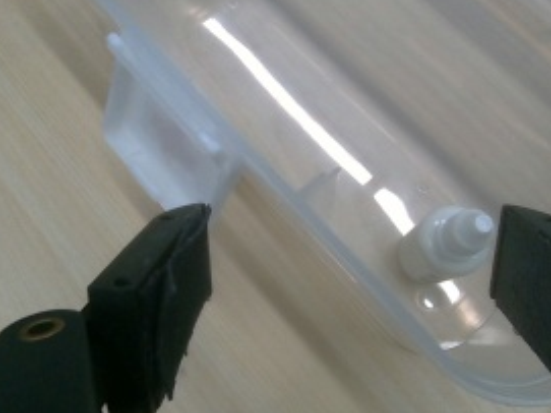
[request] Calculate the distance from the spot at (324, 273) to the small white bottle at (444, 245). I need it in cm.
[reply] 7.2
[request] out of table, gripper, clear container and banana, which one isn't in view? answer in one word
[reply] banana
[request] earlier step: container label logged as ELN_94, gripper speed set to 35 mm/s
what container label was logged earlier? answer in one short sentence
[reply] the container label was logged as ELN_94.
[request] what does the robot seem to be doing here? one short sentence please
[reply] it seems to be picking up or placing a small white bottle in a clear plastic tray.
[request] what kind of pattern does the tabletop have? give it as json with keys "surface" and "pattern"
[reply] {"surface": "tabletop", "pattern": "wood grain"}
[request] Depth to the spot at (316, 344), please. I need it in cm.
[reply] 22.8
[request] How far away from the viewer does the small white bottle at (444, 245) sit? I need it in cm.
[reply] 18.3
